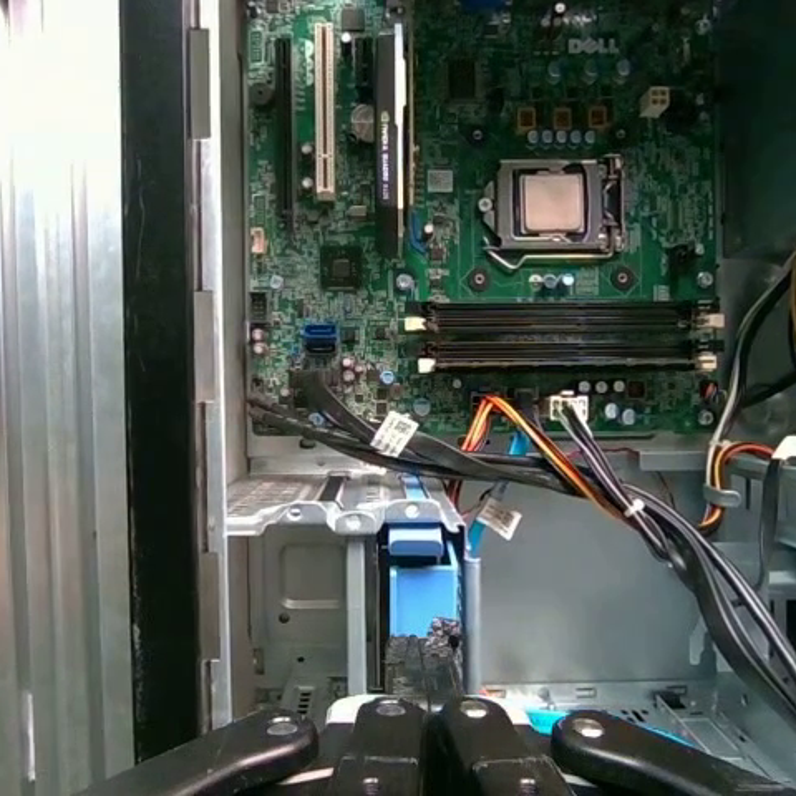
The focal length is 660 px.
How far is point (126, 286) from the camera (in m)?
0.18
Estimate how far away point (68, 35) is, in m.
0.36
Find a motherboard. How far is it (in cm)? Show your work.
Location: (481, 191)
Endpoints: (249, 218), (715, 218)
Apparent size = 715 - 249 = 466 px
Physical size ~ 24.3 cm
Depth = focal length * physical size / apparent size = 660 * 24.3 / 466 = 34.4 cm
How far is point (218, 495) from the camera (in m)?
0.19
